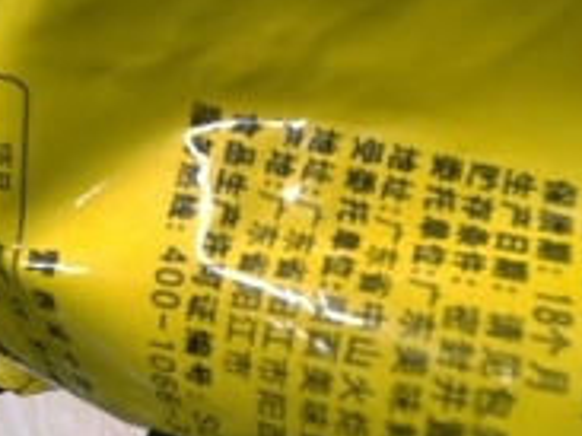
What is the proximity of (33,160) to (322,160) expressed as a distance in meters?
0.028

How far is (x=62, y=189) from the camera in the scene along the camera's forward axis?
68 mm

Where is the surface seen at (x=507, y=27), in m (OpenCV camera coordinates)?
(0.019, -0.017, 0.064)

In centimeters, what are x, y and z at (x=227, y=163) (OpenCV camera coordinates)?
(-0.6, -0.5, 6.6)

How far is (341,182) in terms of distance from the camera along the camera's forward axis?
0.065 metres

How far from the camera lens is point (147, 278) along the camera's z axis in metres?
0.063

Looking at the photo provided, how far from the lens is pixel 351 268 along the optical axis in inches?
2.42

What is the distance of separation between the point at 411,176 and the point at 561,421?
24 millimetres

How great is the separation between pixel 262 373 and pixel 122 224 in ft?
0.065

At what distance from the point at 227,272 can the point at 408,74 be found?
2.5cm

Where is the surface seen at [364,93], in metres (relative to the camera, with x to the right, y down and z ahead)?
(0.007, -0.012, 0.066)

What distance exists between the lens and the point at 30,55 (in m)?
0.064

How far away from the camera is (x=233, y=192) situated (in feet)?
0.213

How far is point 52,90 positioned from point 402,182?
3.4 cm

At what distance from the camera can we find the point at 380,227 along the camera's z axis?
2.48 inches

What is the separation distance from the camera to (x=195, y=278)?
63mm

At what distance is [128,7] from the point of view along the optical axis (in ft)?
0.210
